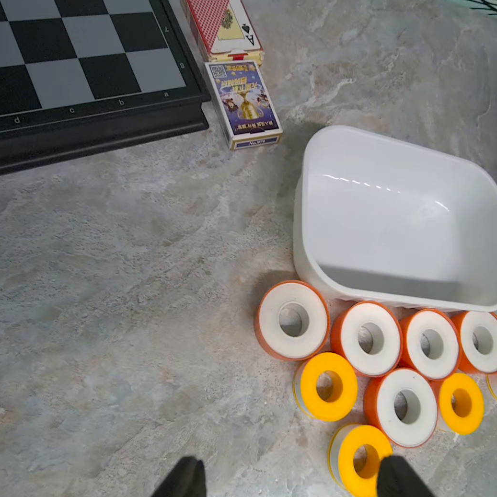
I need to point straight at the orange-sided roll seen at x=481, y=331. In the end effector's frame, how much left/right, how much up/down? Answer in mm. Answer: 222 millimetres right, 127 millimetres down
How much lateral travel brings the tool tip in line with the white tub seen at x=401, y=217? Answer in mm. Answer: 136 millimetres right
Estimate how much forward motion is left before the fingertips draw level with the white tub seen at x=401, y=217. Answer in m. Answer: approx. 0.329 metres
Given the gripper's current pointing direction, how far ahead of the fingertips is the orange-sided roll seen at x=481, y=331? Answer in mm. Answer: approx. 251 millimetres
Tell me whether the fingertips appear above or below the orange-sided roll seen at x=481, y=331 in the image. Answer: below
